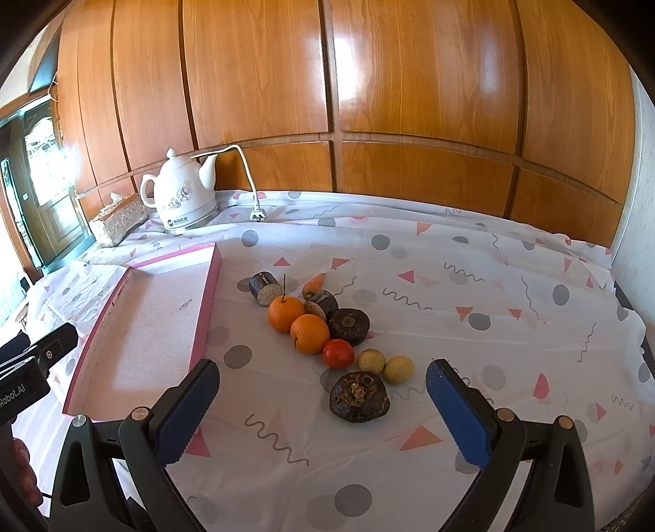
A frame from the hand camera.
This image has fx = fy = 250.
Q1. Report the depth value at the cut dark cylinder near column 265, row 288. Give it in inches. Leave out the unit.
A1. 11.3

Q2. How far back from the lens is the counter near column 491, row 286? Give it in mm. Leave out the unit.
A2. 311

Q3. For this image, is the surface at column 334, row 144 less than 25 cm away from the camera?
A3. No.

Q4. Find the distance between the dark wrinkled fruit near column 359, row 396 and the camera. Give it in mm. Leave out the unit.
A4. 184

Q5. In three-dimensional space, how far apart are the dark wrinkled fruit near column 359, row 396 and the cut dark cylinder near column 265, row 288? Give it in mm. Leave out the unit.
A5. 163

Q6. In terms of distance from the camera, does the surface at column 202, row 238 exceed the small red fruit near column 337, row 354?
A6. Yes.

